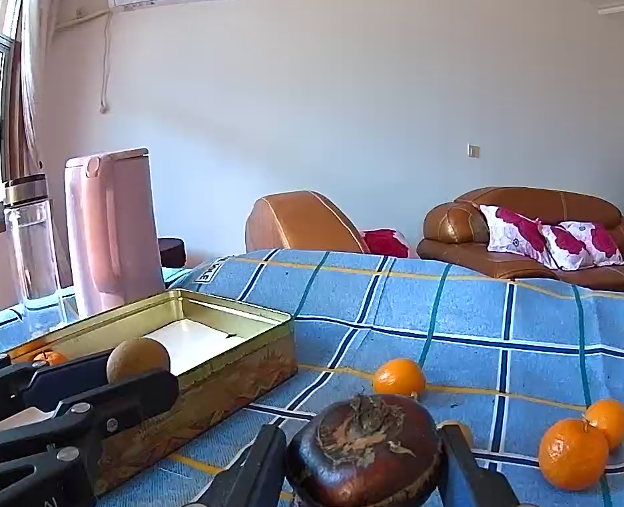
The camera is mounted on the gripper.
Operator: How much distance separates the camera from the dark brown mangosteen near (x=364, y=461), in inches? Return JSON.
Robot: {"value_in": 3}
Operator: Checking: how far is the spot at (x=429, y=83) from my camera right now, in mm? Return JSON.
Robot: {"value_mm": 2653}
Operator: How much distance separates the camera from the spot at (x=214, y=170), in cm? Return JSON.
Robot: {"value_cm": 251}
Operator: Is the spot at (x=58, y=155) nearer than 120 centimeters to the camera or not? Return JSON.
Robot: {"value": false}
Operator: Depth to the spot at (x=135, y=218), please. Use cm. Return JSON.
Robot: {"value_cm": 50}
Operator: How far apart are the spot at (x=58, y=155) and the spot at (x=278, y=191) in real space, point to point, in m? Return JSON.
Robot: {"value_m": 1.51}
